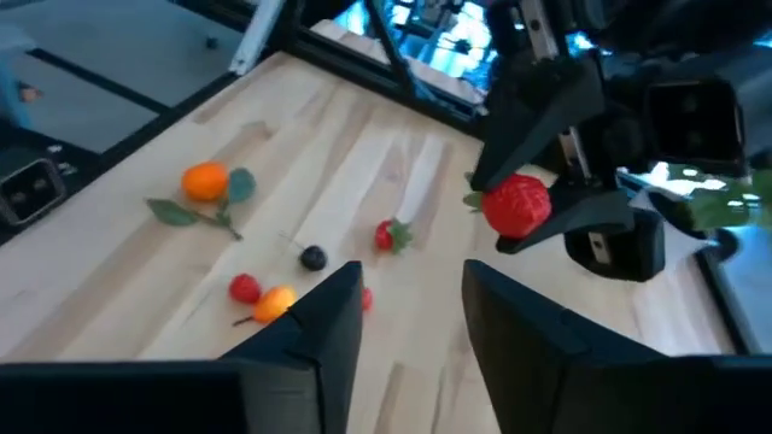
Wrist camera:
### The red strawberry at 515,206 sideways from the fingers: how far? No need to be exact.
right by 5 centimeters

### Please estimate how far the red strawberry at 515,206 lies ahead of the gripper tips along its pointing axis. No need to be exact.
8 centimeters

